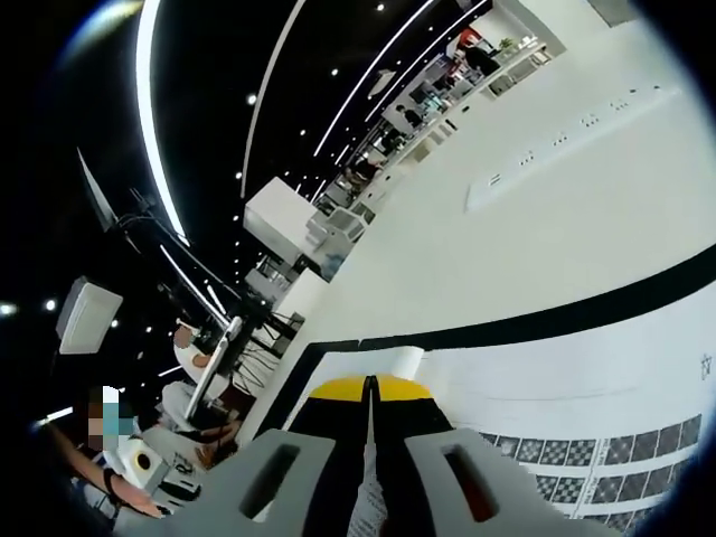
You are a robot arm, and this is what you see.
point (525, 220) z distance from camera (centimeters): 12.8
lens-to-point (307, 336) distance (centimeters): 41.9
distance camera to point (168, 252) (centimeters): 37.2
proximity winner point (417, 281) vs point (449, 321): point (449, 321)
